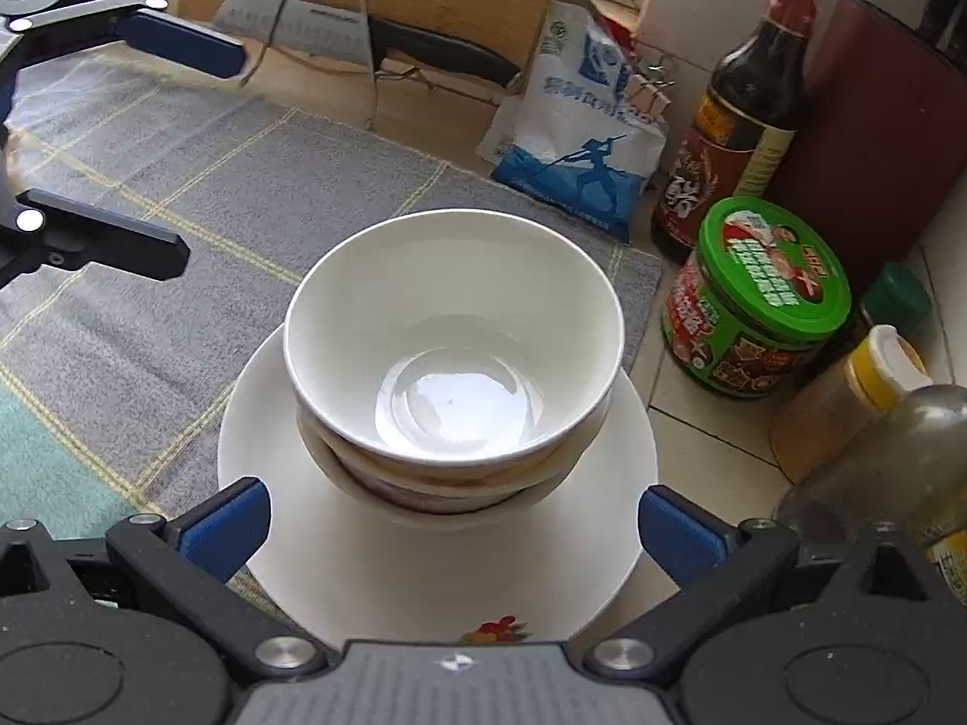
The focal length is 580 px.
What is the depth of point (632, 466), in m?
0.240
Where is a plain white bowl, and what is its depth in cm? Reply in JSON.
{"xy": [457, 339], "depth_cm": 22.4}
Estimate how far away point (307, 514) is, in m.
0.239
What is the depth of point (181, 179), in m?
0.382
